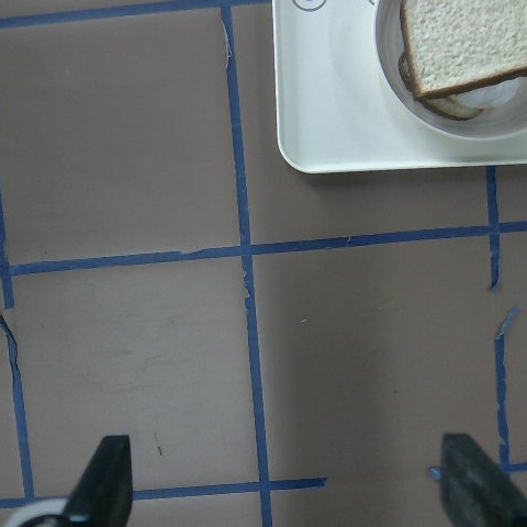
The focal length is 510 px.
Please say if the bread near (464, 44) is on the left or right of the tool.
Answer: Right
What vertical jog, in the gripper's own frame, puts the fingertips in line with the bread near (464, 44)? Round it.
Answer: Up 21 cm
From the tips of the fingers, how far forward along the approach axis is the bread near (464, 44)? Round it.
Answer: 30 cm
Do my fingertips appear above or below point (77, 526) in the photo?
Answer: Above
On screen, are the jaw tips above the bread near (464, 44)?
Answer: No
